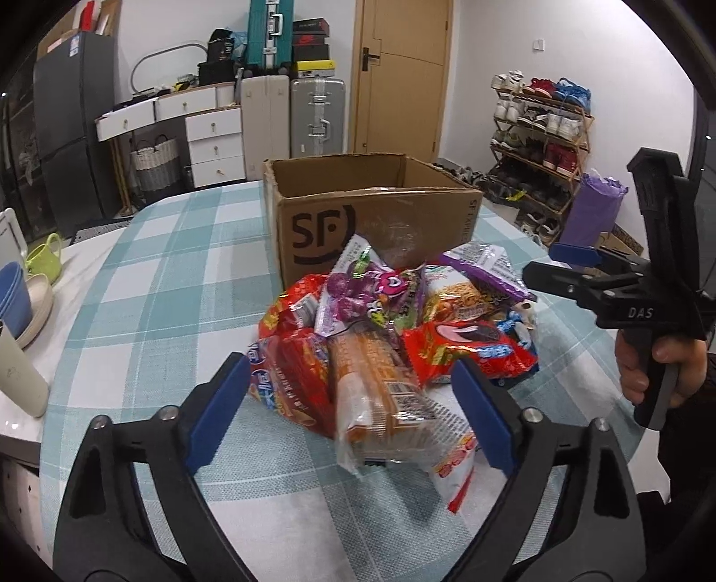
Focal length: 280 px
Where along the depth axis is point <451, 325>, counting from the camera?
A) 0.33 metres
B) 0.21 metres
B) 0.21 metres
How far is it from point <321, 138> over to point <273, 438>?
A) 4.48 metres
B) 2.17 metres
B) 2.17 metres
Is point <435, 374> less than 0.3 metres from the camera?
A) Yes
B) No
A) Yes
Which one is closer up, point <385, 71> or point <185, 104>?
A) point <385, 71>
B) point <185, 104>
B) point <185, 104>
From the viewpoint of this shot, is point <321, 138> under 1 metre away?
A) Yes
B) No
B) No
